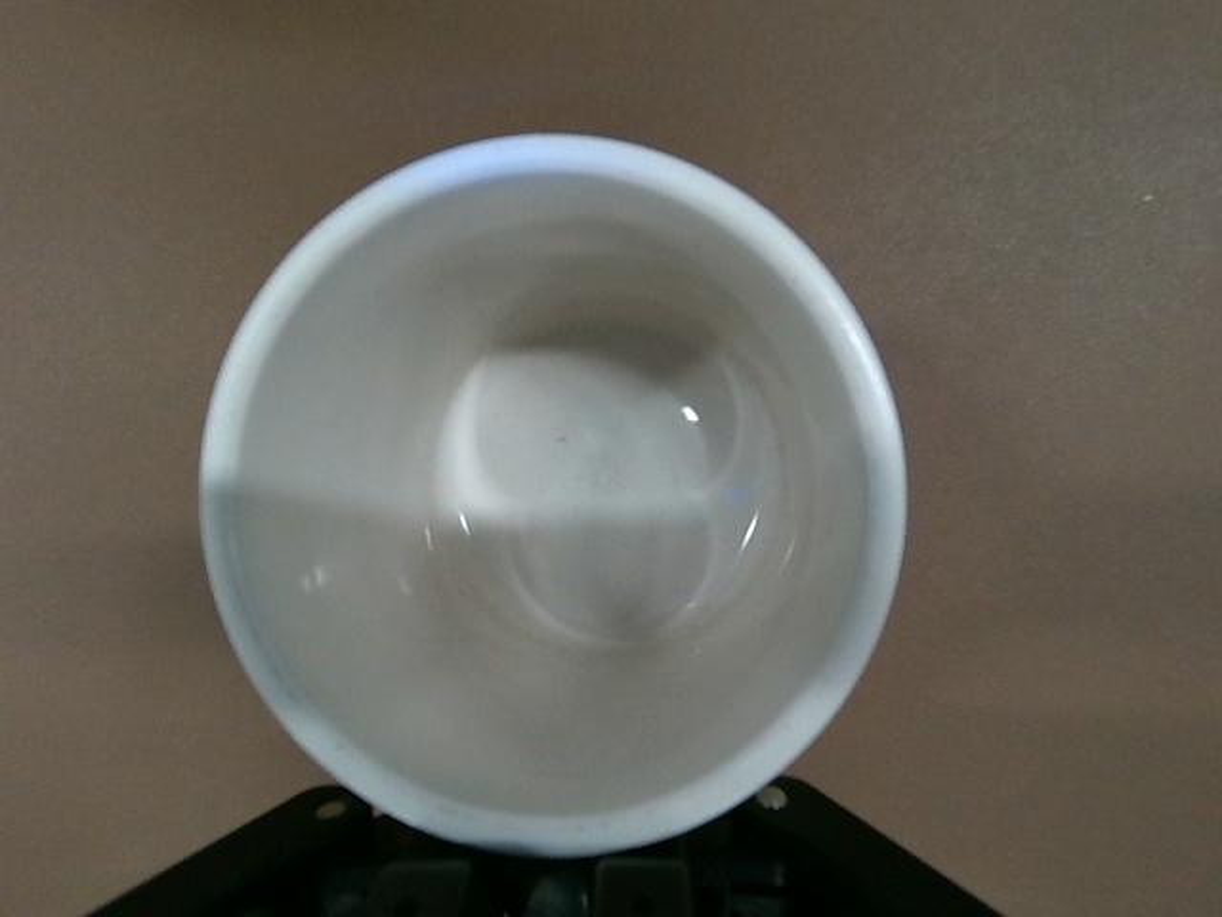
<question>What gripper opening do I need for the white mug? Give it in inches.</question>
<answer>3.7</answer>
